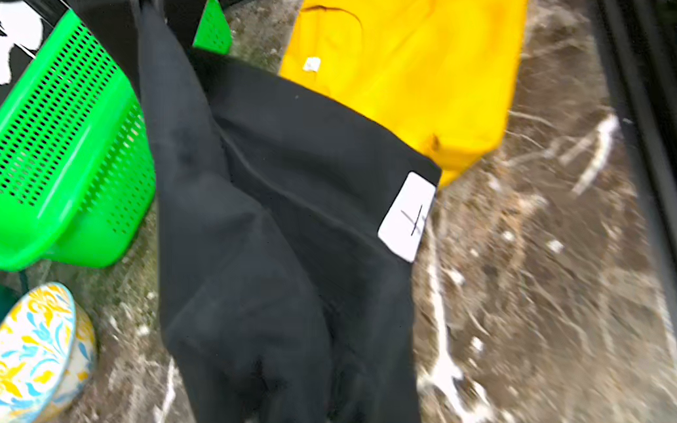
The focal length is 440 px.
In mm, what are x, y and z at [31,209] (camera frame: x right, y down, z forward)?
(-387, -2, 515)

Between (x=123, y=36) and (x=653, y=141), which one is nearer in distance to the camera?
(x=123, y=36)

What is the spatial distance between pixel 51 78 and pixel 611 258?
0.608 m

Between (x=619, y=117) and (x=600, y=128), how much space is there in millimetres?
12

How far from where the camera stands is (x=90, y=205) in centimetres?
37.0

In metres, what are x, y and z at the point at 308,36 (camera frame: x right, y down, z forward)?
(-0.034, -0.171, 0.453)

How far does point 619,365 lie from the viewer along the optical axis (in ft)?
0.802

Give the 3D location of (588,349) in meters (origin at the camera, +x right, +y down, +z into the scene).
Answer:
(0.131, 0.068, 0.253)

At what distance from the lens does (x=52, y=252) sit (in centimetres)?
36.3

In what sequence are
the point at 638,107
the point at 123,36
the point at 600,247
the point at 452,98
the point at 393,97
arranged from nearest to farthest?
the point at 123,36
the point at 600,247
the point at 638,107
the point at 452,98
the point at 393,97

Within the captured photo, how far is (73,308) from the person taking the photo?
0.369 m

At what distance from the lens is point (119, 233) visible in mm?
411

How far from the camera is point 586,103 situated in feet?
1.022

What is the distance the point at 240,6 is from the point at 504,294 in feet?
1.603

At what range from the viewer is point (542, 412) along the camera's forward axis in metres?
0.248

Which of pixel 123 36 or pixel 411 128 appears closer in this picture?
pixel 123 36

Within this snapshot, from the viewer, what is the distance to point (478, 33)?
36.0 centimetres

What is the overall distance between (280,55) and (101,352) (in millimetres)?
340

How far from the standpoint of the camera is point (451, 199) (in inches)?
12.77

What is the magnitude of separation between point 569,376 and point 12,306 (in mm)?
477

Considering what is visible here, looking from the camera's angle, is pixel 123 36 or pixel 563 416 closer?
pixel 123 36

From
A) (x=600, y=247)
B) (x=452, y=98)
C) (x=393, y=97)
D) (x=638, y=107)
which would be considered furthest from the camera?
(x=393, y=97)

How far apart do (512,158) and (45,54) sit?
0.554 m
